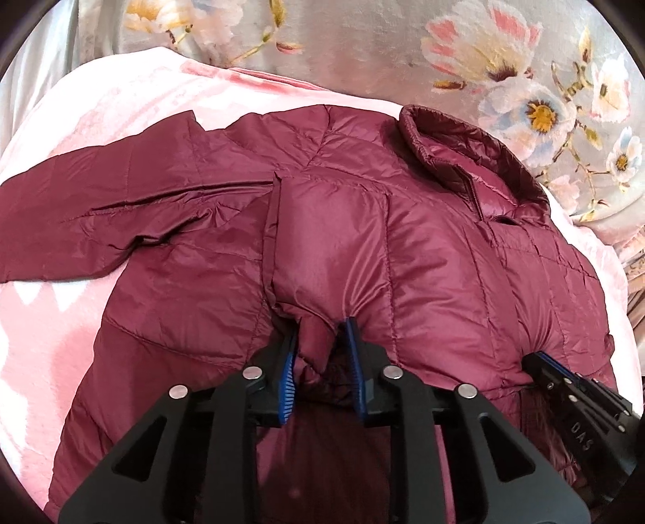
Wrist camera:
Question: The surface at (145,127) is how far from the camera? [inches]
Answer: 8.0 in

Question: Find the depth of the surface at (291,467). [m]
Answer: 0.073 m

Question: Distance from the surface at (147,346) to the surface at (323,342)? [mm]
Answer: 79 mm

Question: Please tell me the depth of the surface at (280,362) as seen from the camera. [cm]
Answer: 8.3 cm

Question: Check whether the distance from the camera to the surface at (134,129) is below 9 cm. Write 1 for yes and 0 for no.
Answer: 0

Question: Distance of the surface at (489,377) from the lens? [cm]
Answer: 10.0 cm

